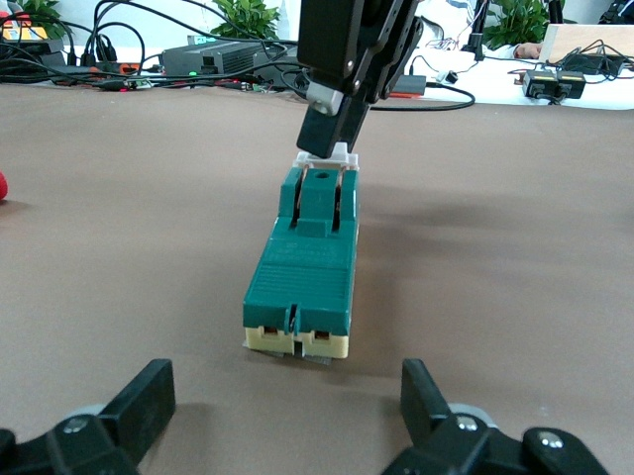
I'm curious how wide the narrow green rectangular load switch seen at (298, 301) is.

About 1.7 in.

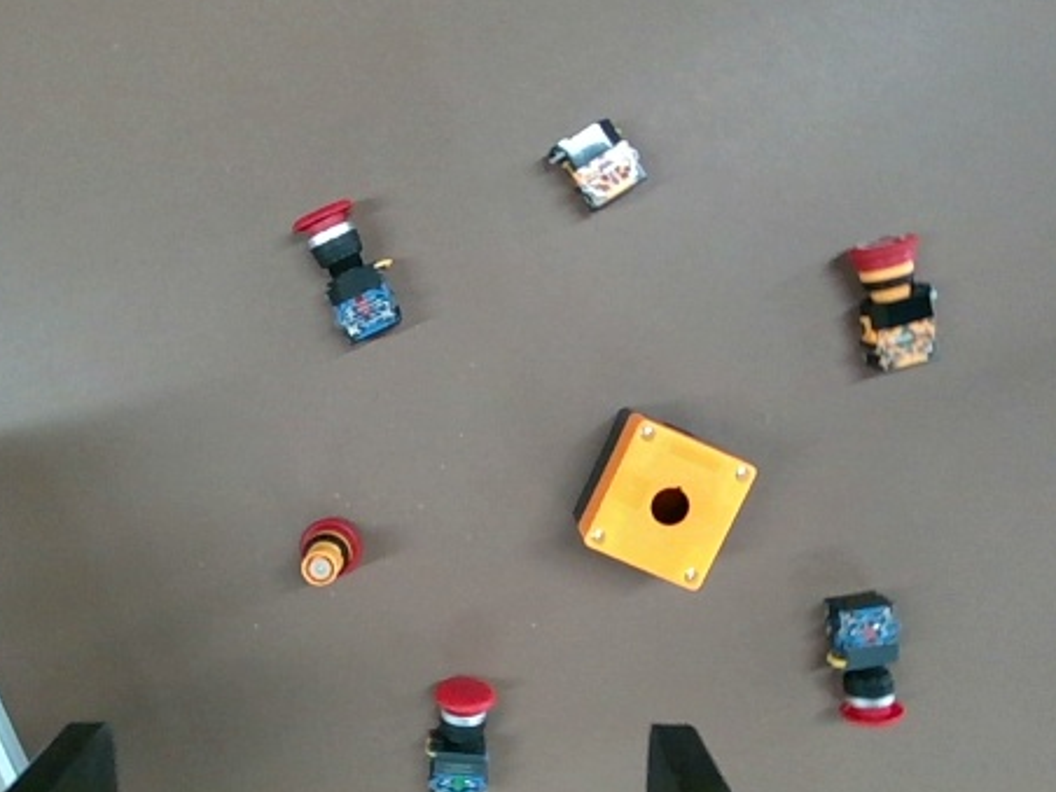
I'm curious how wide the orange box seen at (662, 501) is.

About 3.2 in.

